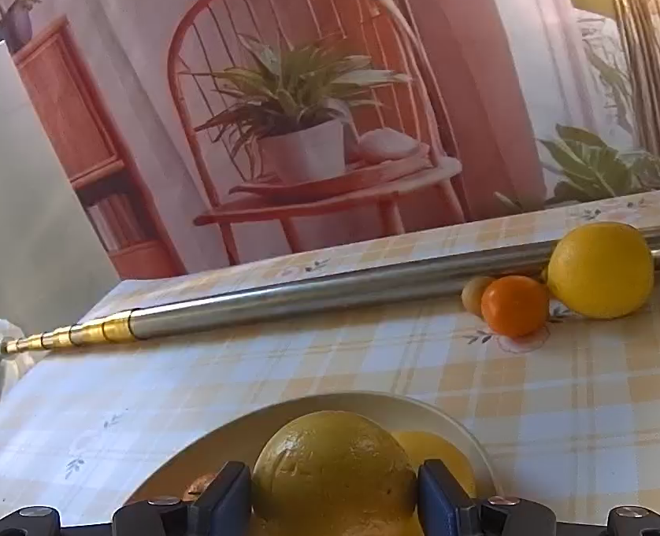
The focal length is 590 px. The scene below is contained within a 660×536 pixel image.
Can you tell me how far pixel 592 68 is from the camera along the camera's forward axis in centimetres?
64.9

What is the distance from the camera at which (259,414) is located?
309mm

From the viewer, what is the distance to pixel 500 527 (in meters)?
0.091

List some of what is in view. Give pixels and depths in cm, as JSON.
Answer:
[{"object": "yellow fruit", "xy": [333, 486], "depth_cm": 12.6}]

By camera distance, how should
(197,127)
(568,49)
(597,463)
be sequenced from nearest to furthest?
1. (597,463)
2. (568,49)
3. (197,127)

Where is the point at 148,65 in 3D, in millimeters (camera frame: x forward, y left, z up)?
(884, 291, 333)

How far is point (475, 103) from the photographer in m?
0.745

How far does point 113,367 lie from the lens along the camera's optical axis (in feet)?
1.654

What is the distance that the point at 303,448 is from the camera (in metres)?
0.133

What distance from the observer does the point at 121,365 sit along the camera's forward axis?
0.501 meters

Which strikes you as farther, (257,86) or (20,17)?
(20,17)

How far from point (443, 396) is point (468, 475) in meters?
0.117

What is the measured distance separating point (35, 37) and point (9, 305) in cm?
69.2

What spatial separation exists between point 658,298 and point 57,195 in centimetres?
130.1

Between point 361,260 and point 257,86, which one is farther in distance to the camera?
point 257,86

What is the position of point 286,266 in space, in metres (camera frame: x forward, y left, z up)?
(0.574, 0.043, 0.002)

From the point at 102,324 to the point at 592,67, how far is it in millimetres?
634

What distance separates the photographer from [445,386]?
31.8cm
